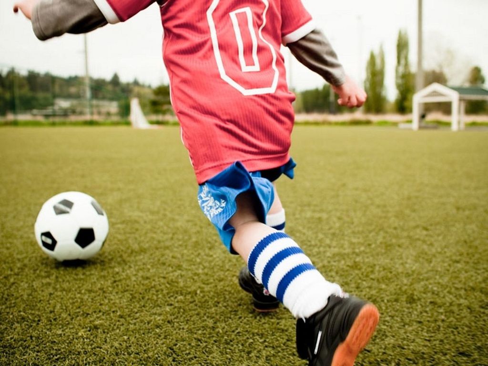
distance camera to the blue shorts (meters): 1.3
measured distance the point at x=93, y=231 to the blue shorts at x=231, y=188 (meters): 0.8
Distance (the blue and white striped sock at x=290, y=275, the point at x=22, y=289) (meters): 0.8
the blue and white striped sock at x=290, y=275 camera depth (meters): 1.3
